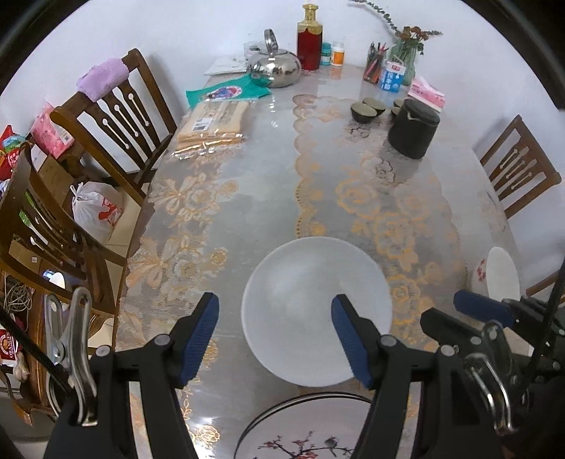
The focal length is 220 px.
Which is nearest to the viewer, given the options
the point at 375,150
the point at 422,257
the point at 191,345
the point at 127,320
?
the point at 191,345

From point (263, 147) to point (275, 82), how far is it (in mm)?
265

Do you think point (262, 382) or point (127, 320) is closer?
point (262, 382)

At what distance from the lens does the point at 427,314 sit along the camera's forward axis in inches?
4.23

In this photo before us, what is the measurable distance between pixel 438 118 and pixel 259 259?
42.5 cm

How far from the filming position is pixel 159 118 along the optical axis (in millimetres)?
712

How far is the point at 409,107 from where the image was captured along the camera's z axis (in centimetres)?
28.2

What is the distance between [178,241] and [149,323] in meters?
0.125

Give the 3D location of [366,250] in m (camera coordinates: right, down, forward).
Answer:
(0.128, 0.013, 0.279)

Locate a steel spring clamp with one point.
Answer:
(71, 349)

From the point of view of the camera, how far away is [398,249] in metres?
0.277

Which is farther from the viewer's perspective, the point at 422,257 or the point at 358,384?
the point at 422,257

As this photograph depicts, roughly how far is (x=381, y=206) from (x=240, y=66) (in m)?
0.652

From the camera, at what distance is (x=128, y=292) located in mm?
259

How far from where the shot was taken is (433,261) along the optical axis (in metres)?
0.266

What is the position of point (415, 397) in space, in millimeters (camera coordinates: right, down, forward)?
(191, 210, 184)

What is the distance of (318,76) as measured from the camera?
523 millimetres

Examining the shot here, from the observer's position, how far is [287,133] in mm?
385
